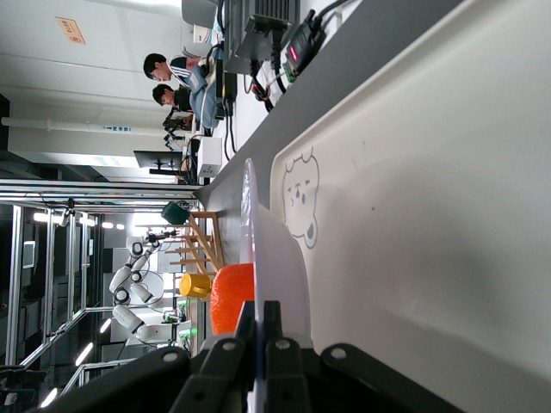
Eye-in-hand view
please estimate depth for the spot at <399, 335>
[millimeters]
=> The spot at <399, 335> sits about 197 mm away.
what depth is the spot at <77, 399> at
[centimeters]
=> About 9.2 cm from the camera.
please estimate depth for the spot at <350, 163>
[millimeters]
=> About 259 mm.
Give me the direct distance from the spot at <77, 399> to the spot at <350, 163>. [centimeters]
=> About 22.0 cm apart.
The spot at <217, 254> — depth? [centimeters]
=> Approximately 97.6 cm.
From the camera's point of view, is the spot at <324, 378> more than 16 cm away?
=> no
